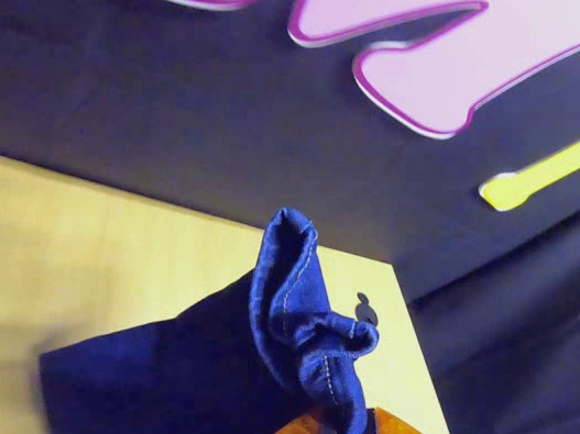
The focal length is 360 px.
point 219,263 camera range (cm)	45.6
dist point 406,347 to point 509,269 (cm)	48.2
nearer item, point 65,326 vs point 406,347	point 65,326
